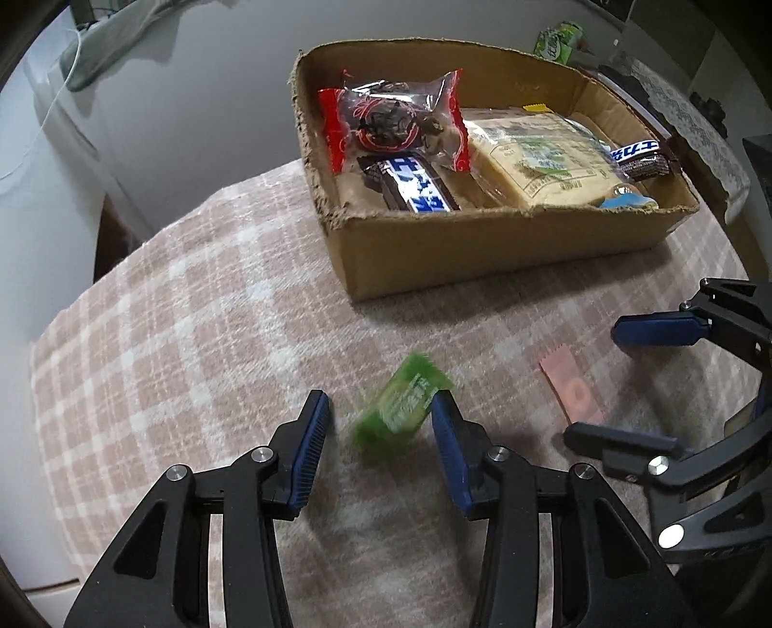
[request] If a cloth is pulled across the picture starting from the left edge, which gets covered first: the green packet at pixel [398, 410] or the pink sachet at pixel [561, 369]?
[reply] the green packet
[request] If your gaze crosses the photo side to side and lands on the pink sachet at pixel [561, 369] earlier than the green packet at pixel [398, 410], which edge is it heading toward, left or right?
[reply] left
